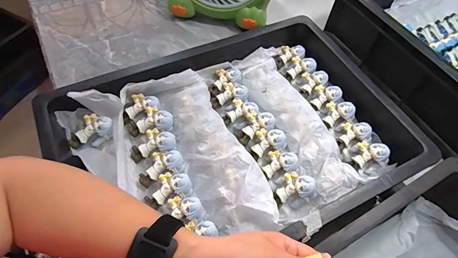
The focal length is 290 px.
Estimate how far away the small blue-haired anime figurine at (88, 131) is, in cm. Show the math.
Edge pixels: (70, 133), (112, 133)
Actual size ≈ 5.8 cm
Size in the image = 112 - 70 = 42 px
Depth = focal length · actual size / size in the image = 290 · 5.8 / 42 = 40.0 cm
